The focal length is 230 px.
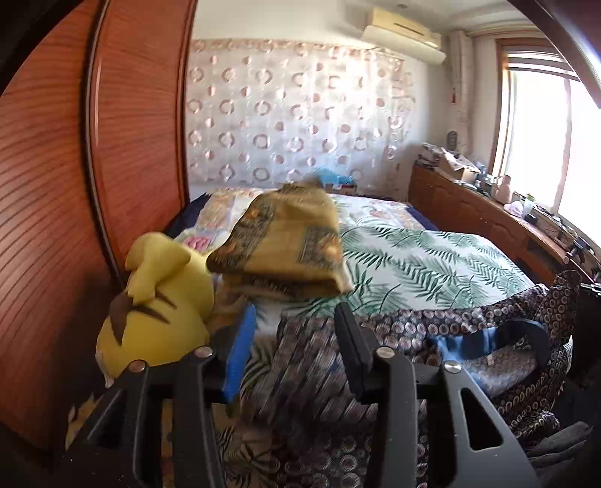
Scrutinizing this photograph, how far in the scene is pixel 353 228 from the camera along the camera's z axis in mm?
480

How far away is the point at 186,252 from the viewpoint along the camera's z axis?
459mm

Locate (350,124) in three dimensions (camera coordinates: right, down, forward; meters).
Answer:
(0.492, -1.150, 1.807)

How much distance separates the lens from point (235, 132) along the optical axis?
176.7 cm

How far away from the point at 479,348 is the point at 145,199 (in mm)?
1019

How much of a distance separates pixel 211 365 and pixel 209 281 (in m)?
0.462

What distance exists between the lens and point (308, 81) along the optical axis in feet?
5.189

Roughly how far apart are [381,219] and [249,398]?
1.224m

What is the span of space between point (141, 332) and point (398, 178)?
7.799 ft

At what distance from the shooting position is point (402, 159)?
1994 mm

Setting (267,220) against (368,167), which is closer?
(267,220)

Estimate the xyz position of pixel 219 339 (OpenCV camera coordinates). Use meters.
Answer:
(-0.030, 0.034, 0.085)

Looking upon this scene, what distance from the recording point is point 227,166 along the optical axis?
6.278ft

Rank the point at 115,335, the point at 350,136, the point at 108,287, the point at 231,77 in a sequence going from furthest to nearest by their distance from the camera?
the point at 350,136 → the point at 231,77 → the point at 108,287 → the point at 115,335

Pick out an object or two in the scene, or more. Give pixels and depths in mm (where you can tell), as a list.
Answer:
- wooden sliding wardrobe (94, 149)
- yellow plush toy (157, 300): 365 mm
- air conditioner (402, 29)
- bright window (544, 142)

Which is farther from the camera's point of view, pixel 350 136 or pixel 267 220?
pixel 350 136

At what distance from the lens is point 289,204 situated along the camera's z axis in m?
0.399

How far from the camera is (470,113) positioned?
1432 mm
